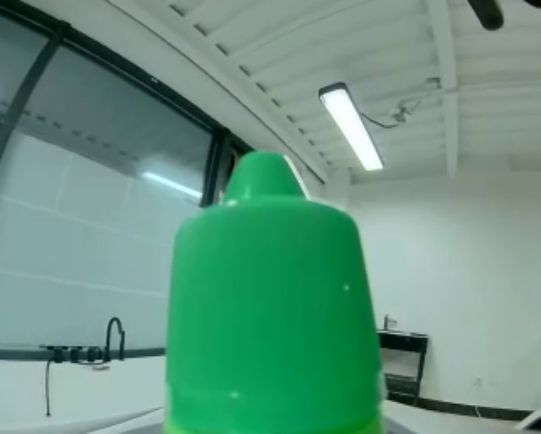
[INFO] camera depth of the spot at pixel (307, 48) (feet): 5.7
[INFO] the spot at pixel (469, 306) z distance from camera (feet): 6.7
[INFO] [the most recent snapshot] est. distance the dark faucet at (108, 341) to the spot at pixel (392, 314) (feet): 8.5
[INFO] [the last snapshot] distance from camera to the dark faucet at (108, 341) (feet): 4.0
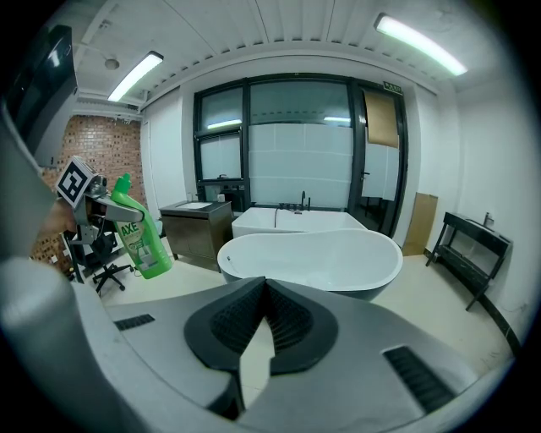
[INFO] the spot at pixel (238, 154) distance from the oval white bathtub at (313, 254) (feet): 5.3
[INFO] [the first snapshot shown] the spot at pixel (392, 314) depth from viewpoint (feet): 8.0
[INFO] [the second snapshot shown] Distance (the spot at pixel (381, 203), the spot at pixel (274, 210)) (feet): 5.4
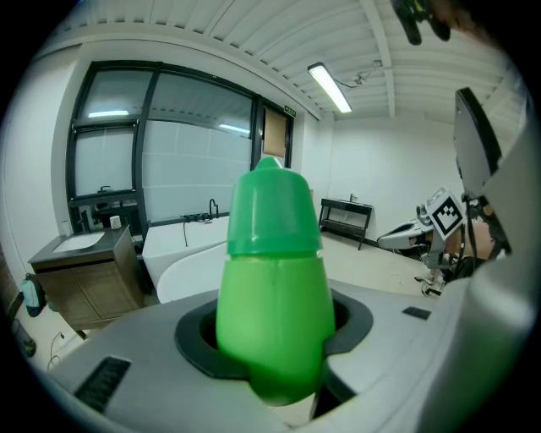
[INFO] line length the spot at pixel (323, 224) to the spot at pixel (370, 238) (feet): 3.4
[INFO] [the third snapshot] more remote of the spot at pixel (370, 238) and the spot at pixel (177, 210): spot at pixel (370, 238)
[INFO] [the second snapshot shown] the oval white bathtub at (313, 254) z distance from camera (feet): 3.5
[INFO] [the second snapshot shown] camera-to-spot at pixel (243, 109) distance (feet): 4.8
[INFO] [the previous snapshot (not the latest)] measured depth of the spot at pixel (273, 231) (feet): 3.7
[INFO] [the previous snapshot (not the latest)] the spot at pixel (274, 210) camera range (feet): 5.8
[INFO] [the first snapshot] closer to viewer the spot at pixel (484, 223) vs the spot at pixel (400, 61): spot at pixel (400, 61)
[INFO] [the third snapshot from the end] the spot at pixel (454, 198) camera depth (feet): 8.1
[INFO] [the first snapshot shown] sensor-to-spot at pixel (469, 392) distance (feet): 5.6
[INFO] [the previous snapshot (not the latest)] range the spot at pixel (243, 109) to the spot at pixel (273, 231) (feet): 5.6
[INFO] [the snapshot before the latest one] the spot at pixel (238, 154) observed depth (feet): 5.6
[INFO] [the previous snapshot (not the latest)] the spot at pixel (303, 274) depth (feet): 3.6
